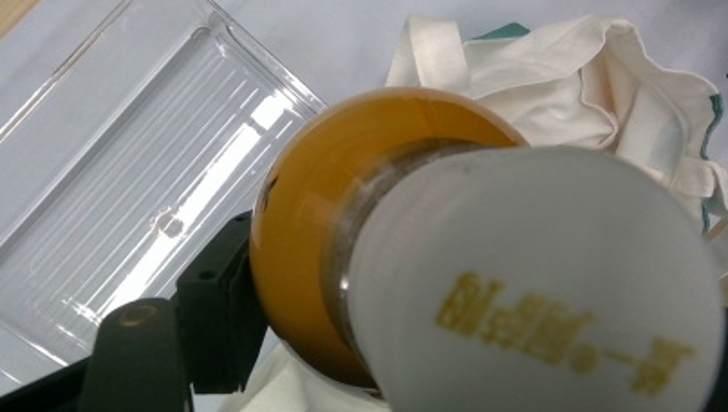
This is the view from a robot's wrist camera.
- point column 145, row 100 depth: 0.271 meters.
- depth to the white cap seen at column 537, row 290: 0.047 meters.
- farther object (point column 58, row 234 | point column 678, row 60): Point column 678, row 60.
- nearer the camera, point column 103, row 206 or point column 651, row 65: Point column 651, row 65.
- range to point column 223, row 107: 0.280 meters.
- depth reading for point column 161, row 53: 0.270 meters.
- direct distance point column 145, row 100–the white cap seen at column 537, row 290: 0.295 meters.
